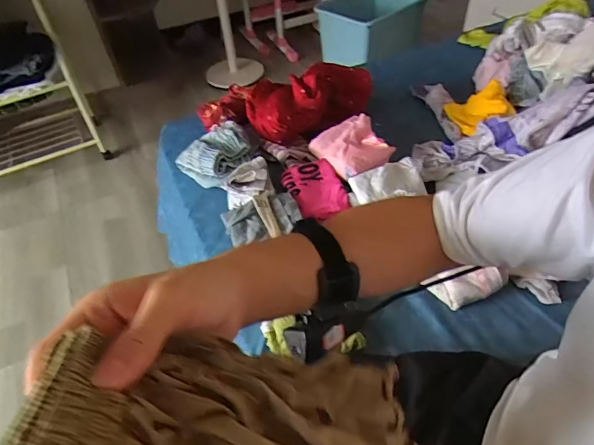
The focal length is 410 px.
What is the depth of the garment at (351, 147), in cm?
85.7
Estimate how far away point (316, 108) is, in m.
0.876
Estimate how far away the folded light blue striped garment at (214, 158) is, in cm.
88.2
